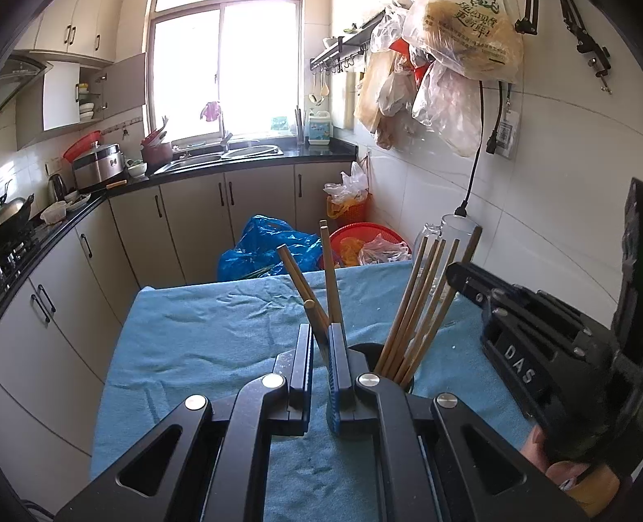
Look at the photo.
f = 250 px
Query: What's the distance to pixel (493, 334) from the camera position?
Result: 0.098m
Query: For this image, determine the depth of pixel (401, 143).
Result: 0.876m
Query: Checking: how far is pixel (122, 200) from my camera right now?
Result: 1.050m
Query: What distance separates pixel (462, 87) from the camera?
Result: 0.452m
Query: What depth does the camera see pixel (258, 452) at?
Result: 0.048m
